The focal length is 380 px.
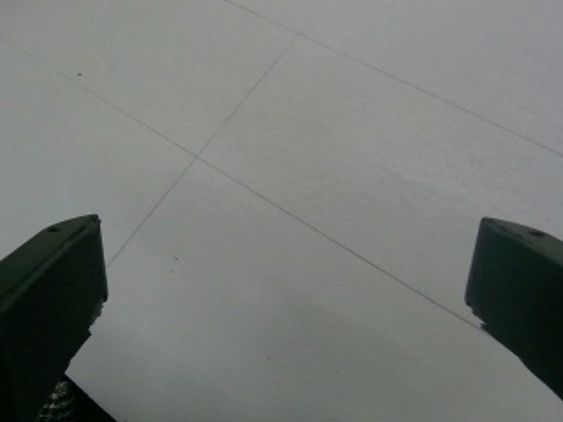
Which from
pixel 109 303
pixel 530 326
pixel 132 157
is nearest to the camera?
pixel 530 326

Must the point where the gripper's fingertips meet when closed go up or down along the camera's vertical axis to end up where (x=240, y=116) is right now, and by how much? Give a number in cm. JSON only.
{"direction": "up", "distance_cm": 5.5}

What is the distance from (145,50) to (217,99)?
56 millimetres

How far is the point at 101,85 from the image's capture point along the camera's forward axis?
7.94 inches

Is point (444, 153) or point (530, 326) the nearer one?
point (530, 326)

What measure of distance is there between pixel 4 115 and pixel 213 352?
16.9 cm

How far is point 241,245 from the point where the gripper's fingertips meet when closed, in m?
0.062

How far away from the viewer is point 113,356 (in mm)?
154

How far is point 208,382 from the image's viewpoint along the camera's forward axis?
151 millimetres

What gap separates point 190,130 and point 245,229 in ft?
0.198

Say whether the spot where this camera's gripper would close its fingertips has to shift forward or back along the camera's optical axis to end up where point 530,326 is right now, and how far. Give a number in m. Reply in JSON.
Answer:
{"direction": "back", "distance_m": 0.033}

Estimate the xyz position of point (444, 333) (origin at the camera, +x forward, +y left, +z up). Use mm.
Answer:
(159, -65, -49)

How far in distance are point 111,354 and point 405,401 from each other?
0.390ft

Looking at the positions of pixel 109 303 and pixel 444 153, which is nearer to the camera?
pixel 109 303

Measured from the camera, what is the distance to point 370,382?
15.3 cm

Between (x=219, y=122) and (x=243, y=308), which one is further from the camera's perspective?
(x=219, y=122)

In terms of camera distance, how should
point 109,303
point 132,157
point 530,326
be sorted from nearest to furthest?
point 530,326
point 109,303
point 132,157

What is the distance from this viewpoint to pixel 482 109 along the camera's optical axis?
0.196 metres

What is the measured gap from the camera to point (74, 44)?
0.695 ft

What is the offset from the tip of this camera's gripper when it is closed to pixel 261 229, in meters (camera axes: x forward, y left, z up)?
(0.061, 0.009, -0.002)

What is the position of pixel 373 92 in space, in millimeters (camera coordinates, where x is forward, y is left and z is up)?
(200, -47, 61)

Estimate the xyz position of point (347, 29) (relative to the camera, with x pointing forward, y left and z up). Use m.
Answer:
(0.216, -0.036, 0.101)

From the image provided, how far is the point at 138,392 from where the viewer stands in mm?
149

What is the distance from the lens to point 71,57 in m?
0.209

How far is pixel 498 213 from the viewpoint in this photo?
178mm

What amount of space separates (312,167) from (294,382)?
0.095 metres

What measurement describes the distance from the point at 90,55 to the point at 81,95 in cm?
2.8
